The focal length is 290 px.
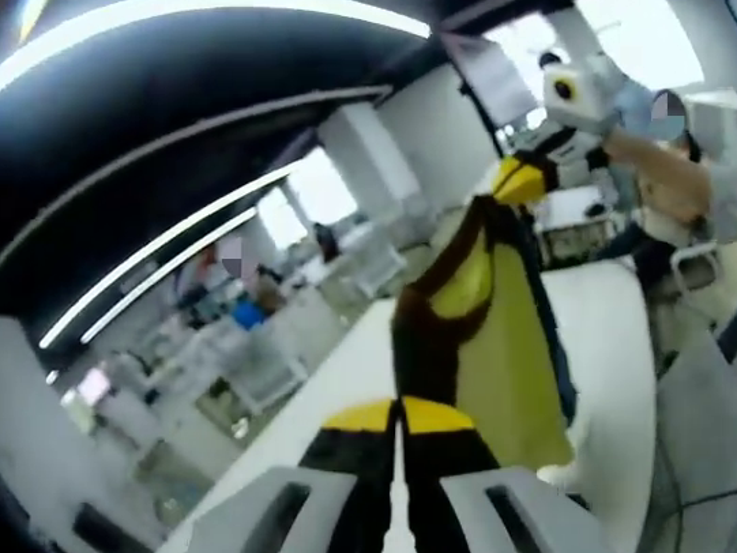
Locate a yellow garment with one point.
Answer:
(493, 333)

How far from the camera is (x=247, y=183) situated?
5186 millimetres

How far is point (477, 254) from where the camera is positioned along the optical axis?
20.0cm

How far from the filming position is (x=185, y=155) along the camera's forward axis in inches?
115.53

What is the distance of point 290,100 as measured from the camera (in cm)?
289.3

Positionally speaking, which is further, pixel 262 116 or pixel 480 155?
pixel 480 155

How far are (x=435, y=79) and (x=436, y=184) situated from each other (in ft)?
6.716

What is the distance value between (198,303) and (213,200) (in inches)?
85.30

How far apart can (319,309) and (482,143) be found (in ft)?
12.970

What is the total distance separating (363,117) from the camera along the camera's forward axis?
428.3 cm

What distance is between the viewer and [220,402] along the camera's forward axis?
8.272 ft

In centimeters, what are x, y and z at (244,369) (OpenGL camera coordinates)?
(-87.3, -64.1, -181.2)

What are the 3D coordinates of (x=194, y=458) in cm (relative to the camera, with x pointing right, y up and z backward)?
(-140.4, -139.7, -161.8)

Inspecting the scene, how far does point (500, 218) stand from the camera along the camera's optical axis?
228 mm

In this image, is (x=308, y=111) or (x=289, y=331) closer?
(x=289, y=331)

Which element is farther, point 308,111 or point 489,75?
point 308,111

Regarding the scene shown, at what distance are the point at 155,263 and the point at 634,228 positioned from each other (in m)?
7.477

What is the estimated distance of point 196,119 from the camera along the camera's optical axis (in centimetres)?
226.2
